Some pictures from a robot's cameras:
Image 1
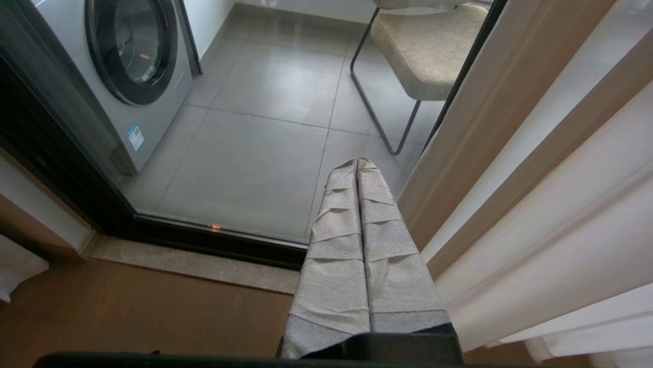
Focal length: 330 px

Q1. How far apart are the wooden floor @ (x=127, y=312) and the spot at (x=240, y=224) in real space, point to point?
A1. About 0.467 m

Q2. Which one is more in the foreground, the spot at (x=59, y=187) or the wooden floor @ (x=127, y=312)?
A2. The spot at (x=59, y=187)

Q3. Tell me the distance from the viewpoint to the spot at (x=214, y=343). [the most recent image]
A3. About 1.060 m

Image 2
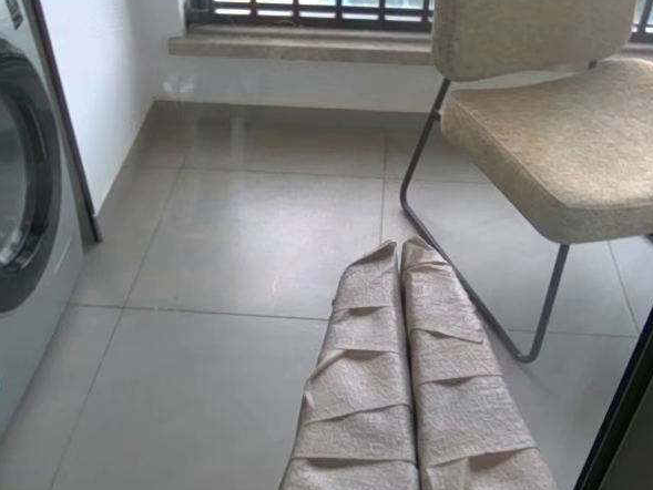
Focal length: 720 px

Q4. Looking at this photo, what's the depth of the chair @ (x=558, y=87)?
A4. About 1.684 m

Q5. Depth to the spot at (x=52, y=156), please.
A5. About 1.425 m

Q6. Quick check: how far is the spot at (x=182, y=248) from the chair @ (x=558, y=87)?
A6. About 0.979 m

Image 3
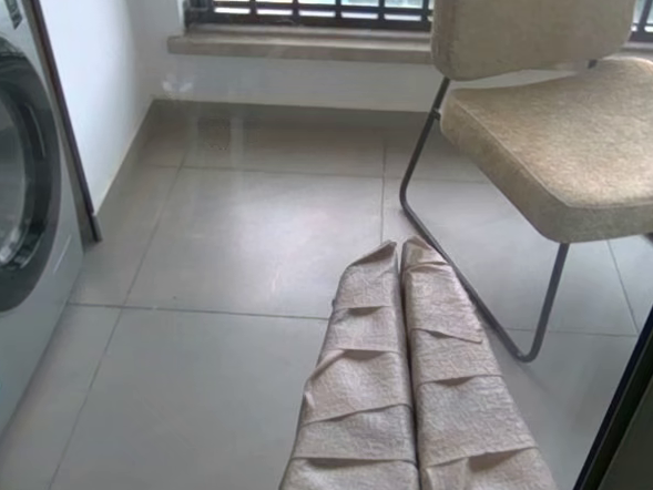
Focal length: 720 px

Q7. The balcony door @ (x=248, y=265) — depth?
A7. About 1.744 m

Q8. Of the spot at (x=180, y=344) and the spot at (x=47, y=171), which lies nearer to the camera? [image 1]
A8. The spot at (x=47, y=171)

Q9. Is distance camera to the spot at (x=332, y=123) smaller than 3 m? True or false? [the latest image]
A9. True

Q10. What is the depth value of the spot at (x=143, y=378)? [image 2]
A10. About 1.487 m

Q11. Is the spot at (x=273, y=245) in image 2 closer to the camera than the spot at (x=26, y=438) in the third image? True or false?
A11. False

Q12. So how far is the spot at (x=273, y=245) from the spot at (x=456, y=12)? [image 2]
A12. About 0.689 m

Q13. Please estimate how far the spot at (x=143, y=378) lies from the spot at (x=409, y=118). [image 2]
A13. About 1.141 m

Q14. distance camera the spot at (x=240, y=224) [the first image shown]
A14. About 1.209 m

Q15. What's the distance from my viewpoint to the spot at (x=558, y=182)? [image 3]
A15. About 1.328 m

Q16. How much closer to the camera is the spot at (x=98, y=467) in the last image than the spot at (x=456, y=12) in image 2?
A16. 0.232 m

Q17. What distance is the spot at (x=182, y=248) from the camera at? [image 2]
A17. About 1.787 m

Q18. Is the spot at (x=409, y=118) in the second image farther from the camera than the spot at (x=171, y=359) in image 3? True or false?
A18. True

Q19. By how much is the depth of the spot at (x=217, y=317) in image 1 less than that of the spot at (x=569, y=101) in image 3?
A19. 0.512 m

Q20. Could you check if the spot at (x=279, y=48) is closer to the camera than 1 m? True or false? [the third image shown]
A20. False

